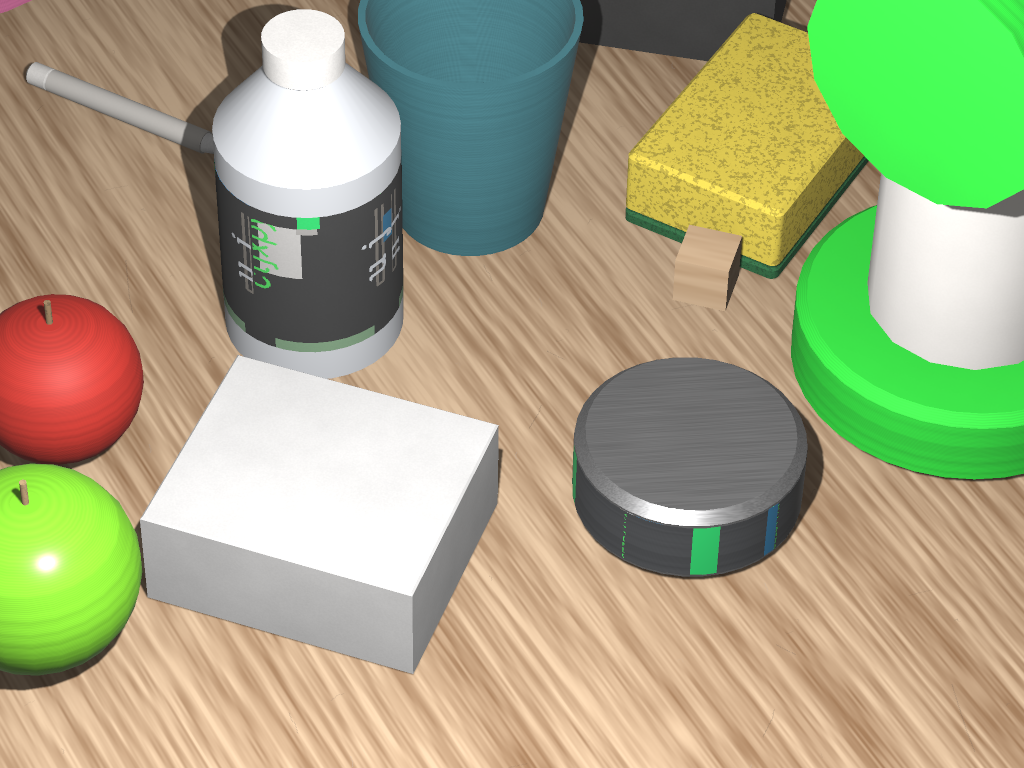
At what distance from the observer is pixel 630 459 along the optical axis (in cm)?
118.5

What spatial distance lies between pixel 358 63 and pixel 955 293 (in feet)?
1.04

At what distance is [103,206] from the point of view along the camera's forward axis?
4.357ft

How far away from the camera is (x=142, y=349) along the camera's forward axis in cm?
127.1

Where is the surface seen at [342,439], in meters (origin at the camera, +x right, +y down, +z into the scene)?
(-0.061, 0.020, 1.179)

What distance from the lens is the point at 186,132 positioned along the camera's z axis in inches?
53.02

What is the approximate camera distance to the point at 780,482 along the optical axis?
46.44 inches

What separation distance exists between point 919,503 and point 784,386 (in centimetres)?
7.6

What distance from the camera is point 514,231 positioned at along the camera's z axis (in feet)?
4.29

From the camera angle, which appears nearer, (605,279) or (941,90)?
(941,90)

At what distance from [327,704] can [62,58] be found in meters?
0.37

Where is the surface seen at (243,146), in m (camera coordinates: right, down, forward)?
(-0.098, -0.086, 1.196)

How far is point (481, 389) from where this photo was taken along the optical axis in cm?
125.8

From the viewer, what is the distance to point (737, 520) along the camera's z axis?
117.1 cm

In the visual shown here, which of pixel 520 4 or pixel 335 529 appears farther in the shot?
pixel 520 4

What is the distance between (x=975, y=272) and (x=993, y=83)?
4.28 inches

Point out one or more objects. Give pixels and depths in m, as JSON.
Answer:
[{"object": "cup", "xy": [474, 129], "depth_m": 1.250}, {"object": "sponge", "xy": [745, 150], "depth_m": 1.302}]
